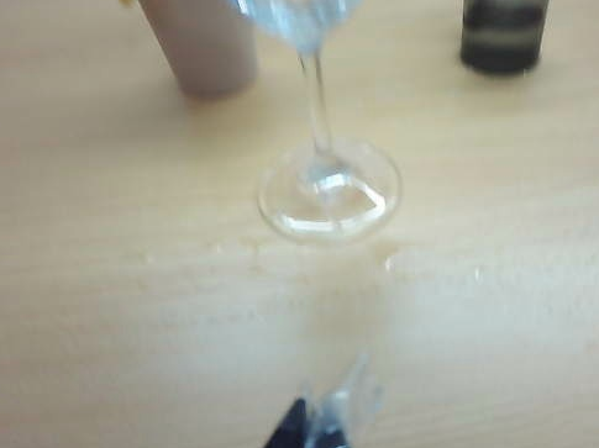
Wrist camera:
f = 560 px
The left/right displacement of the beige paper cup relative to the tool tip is 86 millimetres to the left.
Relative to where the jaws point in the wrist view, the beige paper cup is 2 millimetres up.
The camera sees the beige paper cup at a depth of 325 millimetres.
